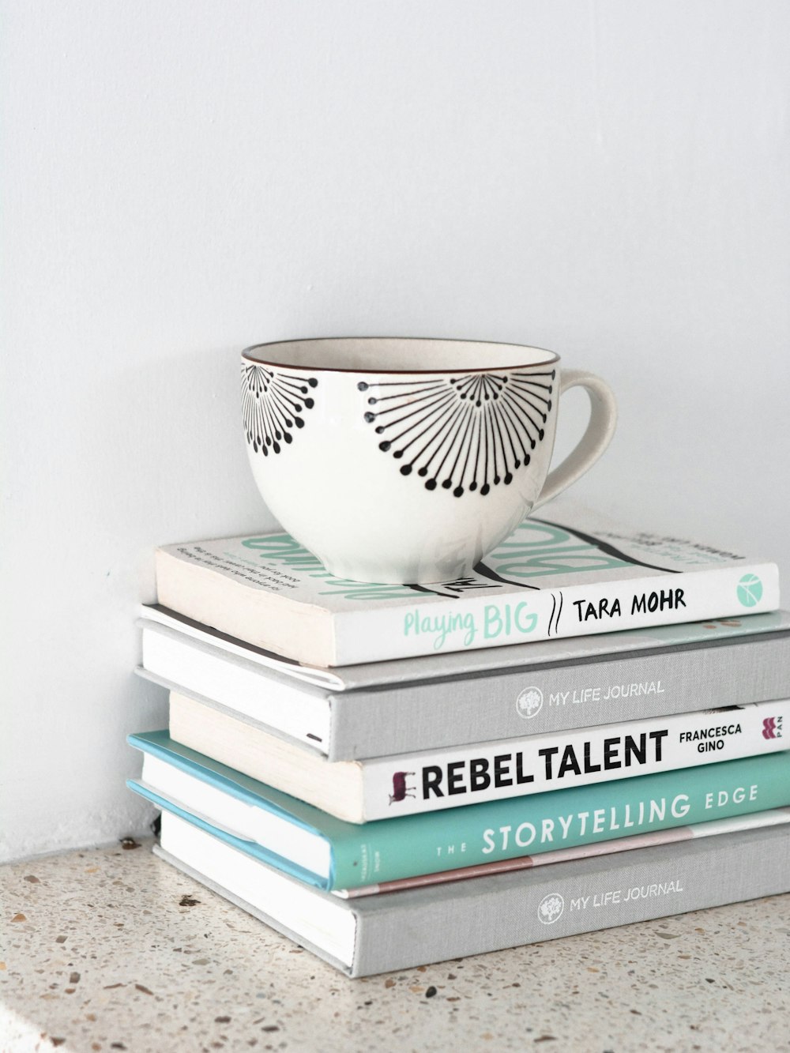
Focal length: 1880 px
### The white ceramic teacup at pixel x=409, y=448 is how far from the spot at pixel x=285, y=767? Use cm. Digits only.
12.5

### What's the depth to the cup rim? Use cm. Digits only.
75.5

### distance from the book page edges at pixel x=268, y=757 to the book spine at pixel x=554, y=612? Use cm. Digits only.
11.8

### What's the depth to the spot at pixel x=249, y=586? Use cm. Digits only.
69.3

### depth from camera for the book spine at pixel x=554, y=612
Use cm. Digits only.
69.4

